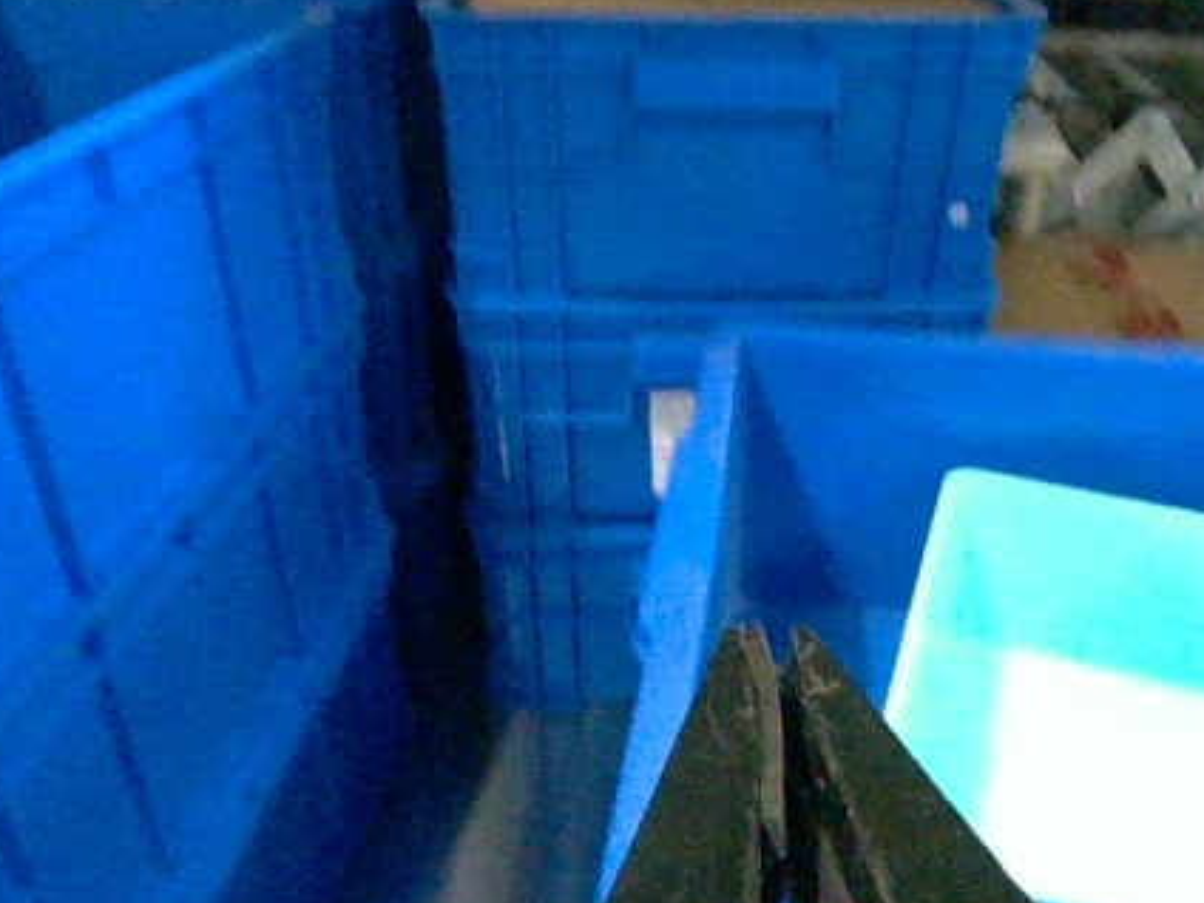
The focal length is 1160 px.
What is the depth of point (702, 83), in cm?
58.3
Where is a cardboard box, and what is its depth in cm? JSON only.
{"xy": [1066, 285], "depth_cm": 99.6}
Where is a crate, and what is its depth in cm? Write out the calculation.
Pixel: (643, 157)
Opposite edges: (443, 99), (1008, 119)
Span in the image = √((1008 - 443)² + (119 - 99)²) = 565 px
Actual span ≈ 29.8 cm
Depth = focal length · actual span / span in the image = 1160 · 29.8 / 565 = 61.2 cm
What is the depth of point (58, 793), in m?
0.408
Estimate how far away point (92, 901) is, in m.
0.433
